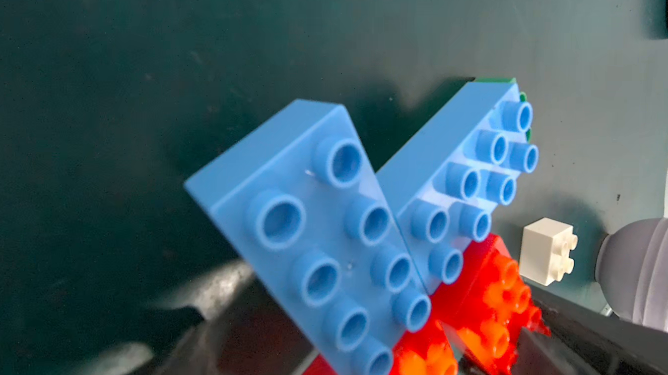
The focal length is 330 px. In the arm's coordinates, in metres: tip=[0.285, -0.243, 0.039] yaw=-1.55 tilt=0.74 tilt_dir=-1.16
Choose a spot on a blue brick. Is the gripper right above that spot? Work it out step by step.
Blue brick: at (288, 191)
Spot straight below the gripper: (366, 352)
Offset right in the image: about -0.027 m
Offset up in the image: about 0.052 m
Image right, in the arm's axes = (cos(yaw), sin(yaw)) = (cos(-1.55), sin(-1.55)) = (0.021, -1.000)
Image up, in the arm's axes = (-sin(yaw), cos(yaw)) = (1.000, 0.021)
Move = offset right * image right + offset up * image up = -0.027 * (0.021, -1.000) + 0.052 * (1.000, 0.021) = (0.051, 0.028) m
Goal = tip + move = (0.285, -0.243) + (0.051, 0.028) = (0.336, -0.215) m
Distance to move = sqrt(0.051^2 + 0.028^2) = 0.058 m
Lined up (within 0.02 m)? 0.058 >= 0.02, so no
